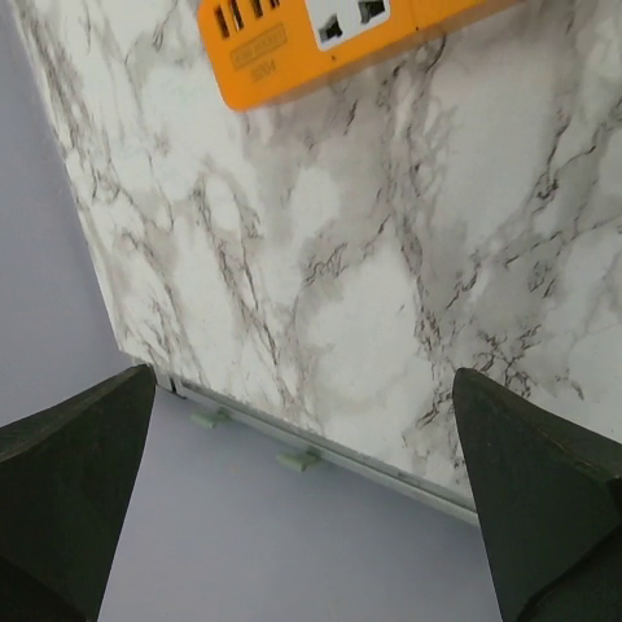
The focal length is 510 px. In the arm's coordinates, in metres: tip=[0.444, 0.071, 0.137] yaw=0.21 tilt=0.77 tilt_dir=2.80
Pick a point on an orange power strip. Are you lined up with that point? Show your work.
Orange power strip: pixel (274, 51)
Where the gripper would land if lowered vertically: (475, 262)
Offset right in the picture ≈ -0.083 m
Offset up in the picture ≈ 0.084 m
Picture right, in the arm's axes = (cos(yaw), sin(yaw)) = (cos(0.21), sin(0.21)) = (0.978, 0.208)
Picture up, in the arm's axes = (-sin(yaw), cos(yaw)) = (-0.208, 0.978)
Move = offset right × picture right + offset up × picture up = -0.083 × (0.978, 0.208) + 0.084 × (-0.208, 0.978) = (-0.099, 0.065) m
Goal = tip + move = (0.444, 0.071) + (-0.099, 0.065) = (0.345, 0.136) m
Distance to move = √((-0.099)² + 0.065²) = 0.118 m
Lined up (within 0.02 m)? 0.118 ≥ 0.02, so no
